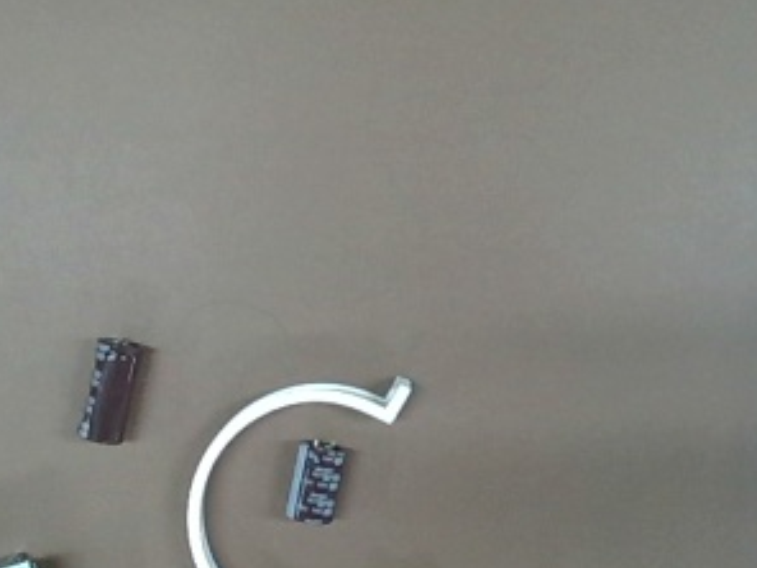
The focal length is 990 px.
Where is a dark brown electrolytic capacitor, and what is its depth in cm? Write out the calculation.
Location: (118, 356)
Endpoints: (99, 440), (124, 339)
Span in the image = sqrt((124 - 99)**2 + (440 - 339)**2) = 104 px
Physical span ~ 6.3 cm
Depth = focal length * physical span / span in the image = 990 * 6.3 / 104 = 60.0 cm
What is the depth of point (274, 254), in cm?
62.0
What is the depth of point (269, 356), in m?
0.62
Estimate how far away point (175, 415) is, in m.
0.62
